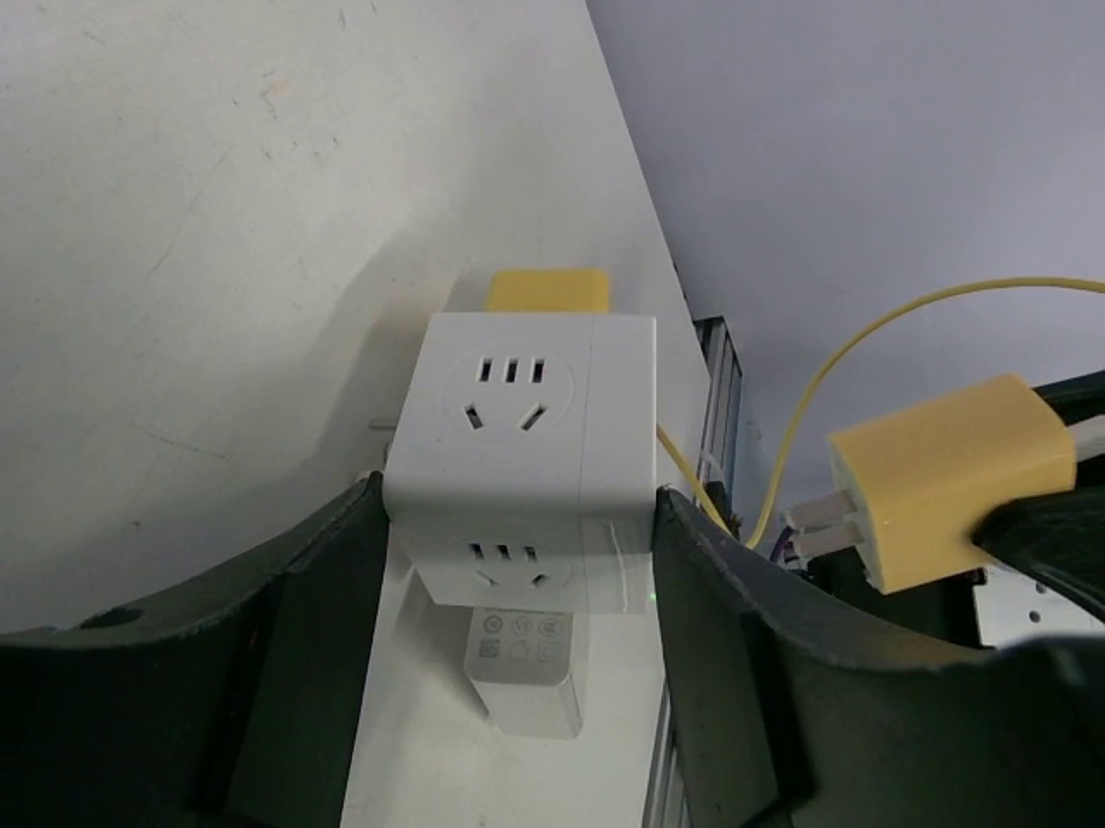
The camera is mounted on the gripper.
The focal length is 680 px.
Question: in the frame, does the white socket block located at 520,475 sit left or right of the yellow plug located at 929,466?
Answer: left

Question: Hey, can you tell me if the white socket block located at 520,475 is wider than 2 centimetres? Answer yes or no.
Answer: yes

